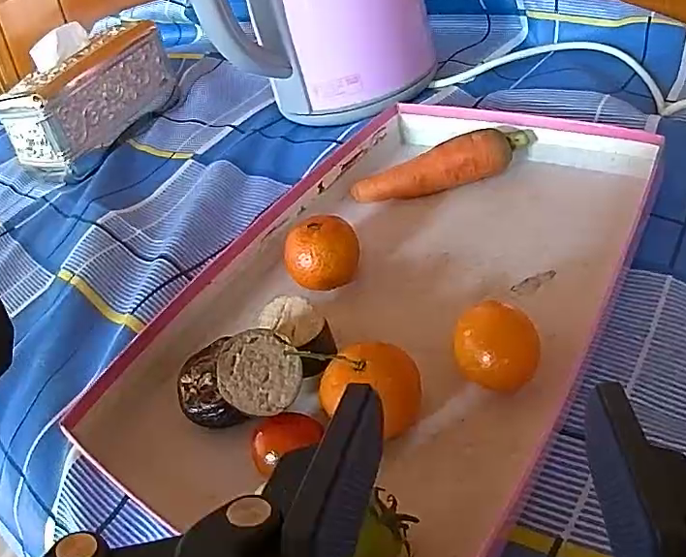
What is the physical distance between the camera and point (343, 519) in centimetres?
9.1

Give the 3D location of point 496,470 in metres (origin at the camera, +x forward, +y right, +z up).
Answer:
(0.213, 0.055, -0.074)

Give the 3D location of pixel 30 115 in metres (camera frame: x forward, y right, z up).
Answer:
(0.502, -0.308, 0.145)

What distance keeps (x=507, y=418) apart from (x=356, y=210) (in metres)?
0.176

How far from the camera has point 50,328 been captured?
0.350 m

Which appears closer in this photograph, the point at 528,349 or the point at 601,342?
the point at 528,349

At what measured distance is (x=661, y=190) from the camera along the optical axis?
12.36 inches

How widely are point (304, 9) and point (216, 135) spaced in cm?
15.2

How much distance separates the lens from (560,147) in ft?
1.133

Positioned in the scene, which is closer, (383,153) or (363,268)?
(363,268)

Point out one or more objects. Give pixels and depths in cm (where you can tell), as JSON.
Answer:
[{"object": "carrot", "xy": [443, 164], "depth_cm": 34.5}, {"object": "pink tray", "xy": [593, 232], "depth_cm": 29.7}, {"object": "red tomato", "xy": [285, 440]}, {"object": "silver tissue box", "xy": [89, 106], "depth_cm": 53.0}]

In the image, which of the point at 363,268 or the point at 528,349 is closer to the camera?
the point at 528,349

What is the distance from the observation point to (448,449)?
0.739 feet

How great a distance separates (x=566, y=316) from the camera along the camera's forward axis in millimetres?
261

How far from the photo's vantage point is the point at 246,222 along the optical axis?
394mm

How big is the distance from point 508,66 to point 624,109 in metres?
0.137

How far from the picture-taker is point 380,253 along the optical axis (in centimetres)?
32.8

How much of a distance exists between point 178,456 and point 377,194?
0.193 metres
